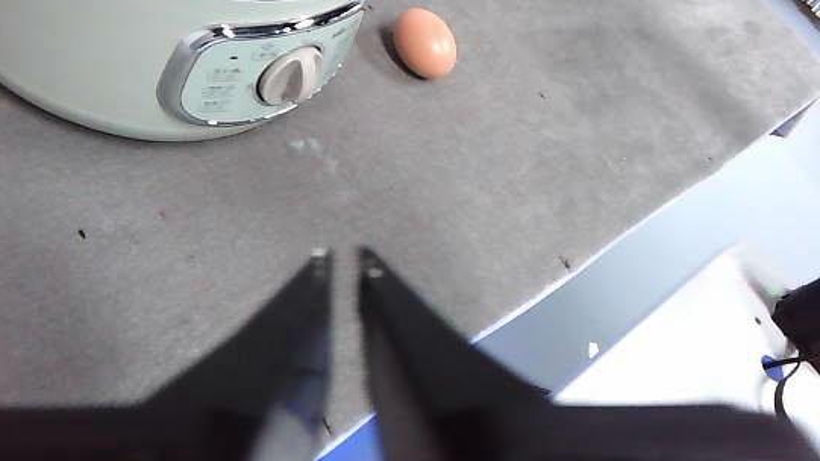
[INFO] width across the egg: 5.6 centimetres
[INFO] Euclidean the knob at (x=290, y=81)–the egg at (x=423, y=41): 18.9 centimetres
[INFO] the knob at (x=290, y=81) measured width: 3.6 centimetres
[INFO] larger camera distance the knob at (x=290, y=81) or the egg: The egg
